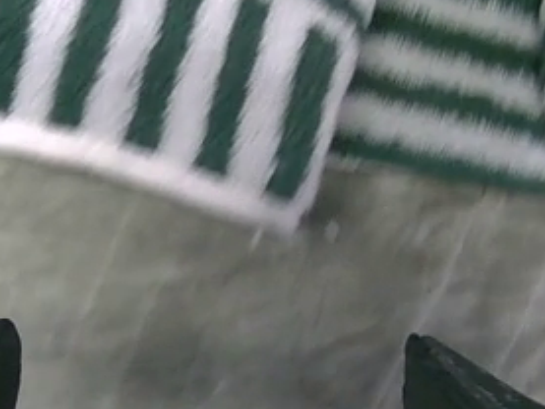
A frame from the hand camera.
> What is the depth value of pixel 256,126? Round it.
approximately 16 centimetres
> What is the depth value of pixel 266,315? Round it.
approximately 21 centimetres
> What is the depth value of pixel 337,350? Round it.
approximately 22 centimetres
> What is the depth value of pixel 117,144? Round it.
approximately 16 centimetres
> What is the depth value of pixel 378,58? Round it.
approximately 20 centimetres
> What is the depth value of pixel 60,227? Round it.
approximately 20 centimetres
